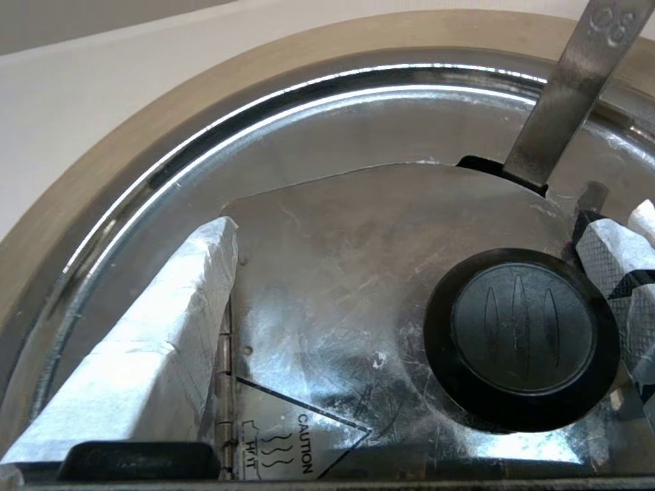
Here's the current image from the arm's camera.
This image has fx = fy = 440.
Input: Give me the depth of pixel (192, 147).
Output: 17.1 cm
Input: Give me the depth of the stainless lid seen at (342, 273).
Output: 13.7 cm
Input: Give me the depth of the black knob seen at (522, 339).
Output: 9.4 cm
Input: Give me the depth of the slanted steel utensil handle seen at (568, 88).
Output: 11.7 cm
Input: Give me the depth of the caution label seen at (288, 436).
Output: 11.9 cm
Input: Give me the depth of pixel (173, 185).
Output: 16.8 cm
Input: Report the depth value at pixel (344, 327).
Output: 12.8 cm
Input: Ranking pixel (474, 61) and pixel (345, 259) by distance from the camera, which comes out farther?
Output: pixel (474, 61)
